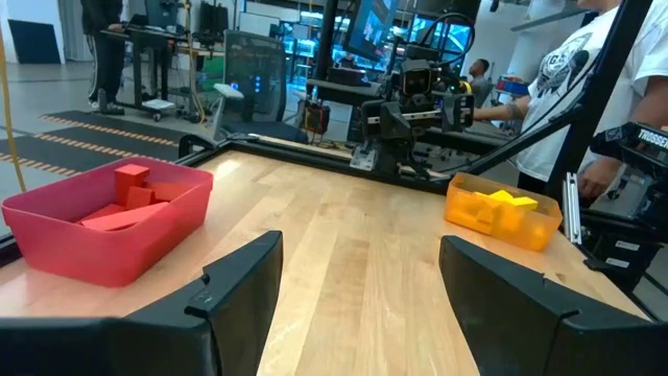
The camera sees the spot at pixel [167, 53] at a depth of 4.162m.
The camera sees the spot at pixel [122, 224] at a depth of 0.345m.
The camera sees the spot at pixel [301, 325] at a depth of 0.321m.
The camera sees the spot at pixel [139, 28] at a depth of 3.869m.
The camera sees the spot at pixel [41, 189] at a depth of 0.337m.
The camera sees the spot at pixel [346, 83] at a depth of 1.328m.
The spot at pixel [224, 181] has a depth from the camera of 0.611m.
The segment joining the spot at pixel [224, 181] and the spot at pixel [167, 53] has a length of 4.369m.
